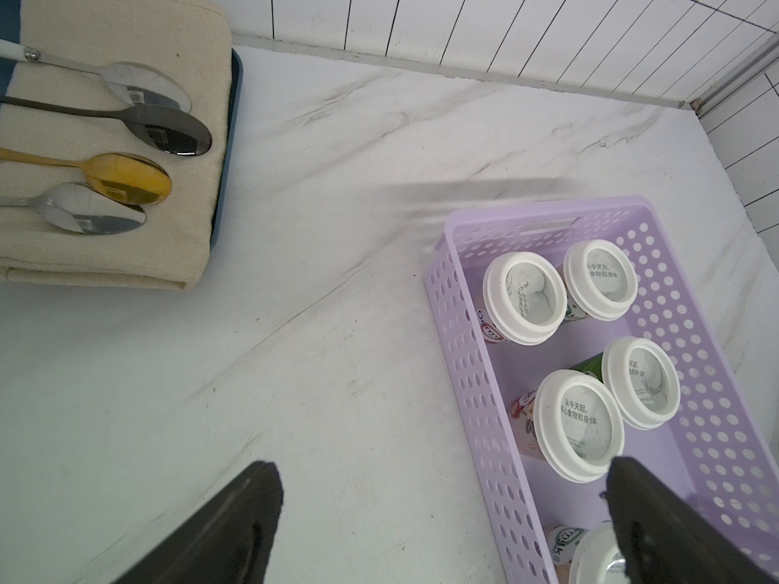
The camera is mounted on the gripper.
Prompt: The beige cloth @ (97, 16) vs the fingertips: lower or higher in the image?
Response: higher

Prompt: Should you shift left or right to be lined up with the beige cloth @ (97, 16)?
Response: left

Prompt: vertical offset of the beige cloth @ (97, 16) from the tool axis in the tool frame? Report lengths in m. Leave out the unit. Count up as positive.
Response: 0.134

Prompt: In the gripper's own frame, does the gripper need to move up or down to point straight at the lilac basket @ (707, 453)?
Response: down

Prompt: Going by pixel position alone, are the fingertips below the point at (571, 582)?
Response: no

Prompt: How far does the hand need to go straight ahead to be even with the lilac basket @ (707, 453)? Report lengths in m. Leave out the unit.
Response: 0.173

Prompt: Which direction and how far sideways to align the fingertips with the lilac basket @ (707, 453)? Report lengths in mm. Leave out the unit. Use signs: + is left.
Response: -276

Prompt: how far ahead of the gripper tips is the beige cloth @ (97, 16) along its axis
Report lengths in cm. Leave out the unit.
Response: 26.7

